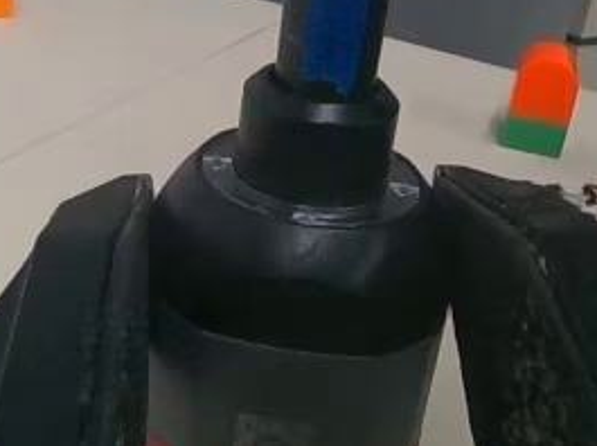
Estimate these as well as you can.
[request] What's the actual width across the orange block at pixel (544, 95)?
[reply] 3.1 centimeters
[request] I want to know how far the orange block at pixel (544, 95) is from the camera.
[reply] 46.5 centimeters
